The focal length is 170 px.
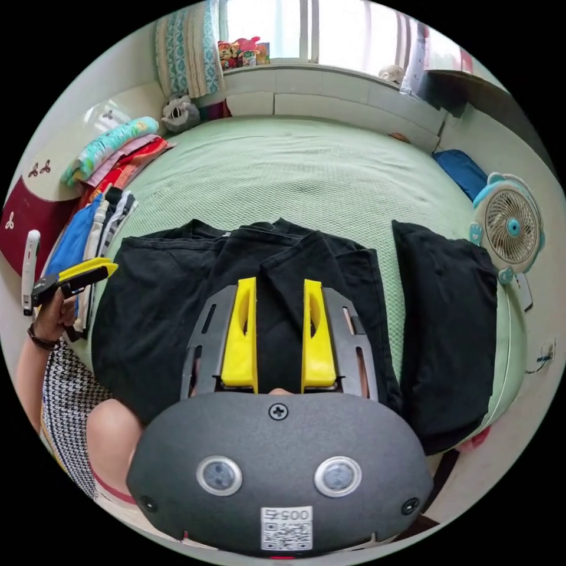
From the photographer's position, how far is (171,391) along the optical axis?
16.4 cm

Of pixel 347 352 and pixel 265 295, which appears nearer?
pixel 347 352

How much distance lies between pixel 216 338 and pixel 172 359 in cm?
18.1

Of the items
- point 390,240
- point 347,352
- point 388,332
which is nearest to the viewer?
point 347,352

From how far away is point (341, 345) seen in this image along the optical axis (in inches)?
2.80

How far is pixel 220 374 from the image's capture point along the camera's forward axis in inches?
2.34

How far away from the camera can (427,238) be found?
187mm

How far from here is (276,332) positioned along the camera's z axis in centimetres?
19.6

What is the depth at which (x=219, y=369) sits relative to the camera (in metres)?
0.061

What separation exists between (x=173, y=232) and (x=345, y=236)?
317 mm

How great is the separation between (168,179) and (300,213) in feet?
1.494

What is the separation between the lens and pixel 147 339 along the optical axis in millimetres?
191

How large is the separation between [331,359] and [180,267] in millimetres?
270

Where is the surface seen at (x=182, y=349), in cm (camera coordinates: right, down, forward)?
(-14.0, 8.6, 19.0)

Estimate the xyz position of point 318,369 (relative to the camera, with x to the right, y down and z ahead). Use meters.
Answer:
(0.014, 0.034, 0.063)

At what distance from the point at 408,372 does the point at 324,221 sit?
10.29 inches

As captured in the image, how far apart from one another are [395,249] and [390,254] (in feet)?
0.063

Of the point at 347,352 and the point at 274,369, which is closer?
the point at 347,352

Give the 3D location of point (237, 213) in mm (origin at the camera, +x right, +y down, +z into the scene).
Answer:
(-91, -140, 290)

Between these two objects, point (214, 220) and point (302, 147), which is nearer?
point (214, 220)

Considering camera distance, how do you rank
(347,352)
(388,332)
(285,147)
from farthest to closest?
(285,147) > (388,332) > (347,352)

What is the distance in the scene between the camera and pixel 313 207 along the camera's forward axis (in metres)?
0.292

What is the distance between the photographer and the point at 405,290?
204mm
